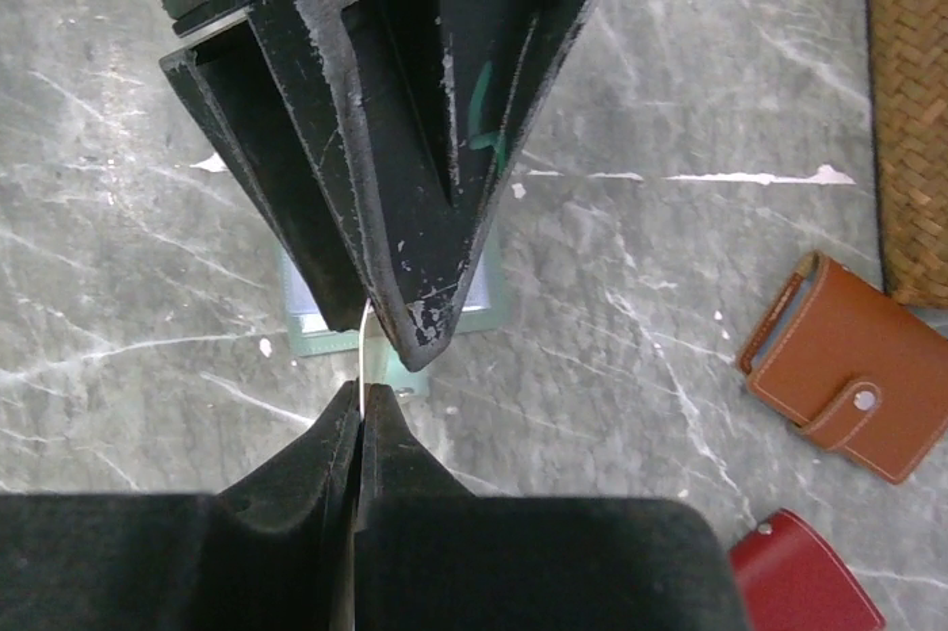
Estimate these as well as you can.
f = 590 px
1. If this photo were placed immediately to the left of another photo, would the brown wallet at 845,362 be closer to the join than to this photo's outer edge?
yes
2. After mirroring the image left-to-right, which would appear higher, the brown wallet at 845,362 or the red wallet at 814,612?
the brown wallet
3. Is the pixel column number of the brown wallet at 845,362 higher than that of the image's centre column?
yes
